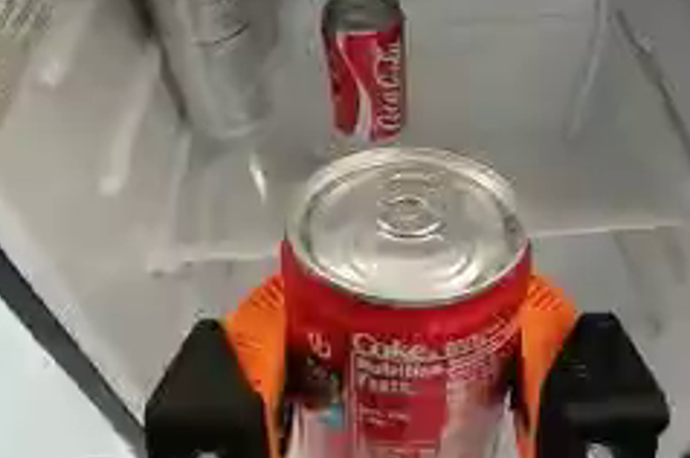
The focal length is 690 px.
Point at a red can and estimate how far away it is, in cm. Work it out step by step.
Position in the image: (413, 233)
Opposite edges: (291, 353), (514, 353)
Size in pixels = 514 - 291 = 223 px
Physical size ≈ 4.6 cm
Distance from the camera = focal length * physical size / size in pixels = 690 * 4.6 / 223 = 14.2 cm
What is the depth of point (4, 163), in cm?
30.6
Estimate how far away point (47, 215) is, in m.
0.34
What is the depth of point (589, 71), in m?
0.70
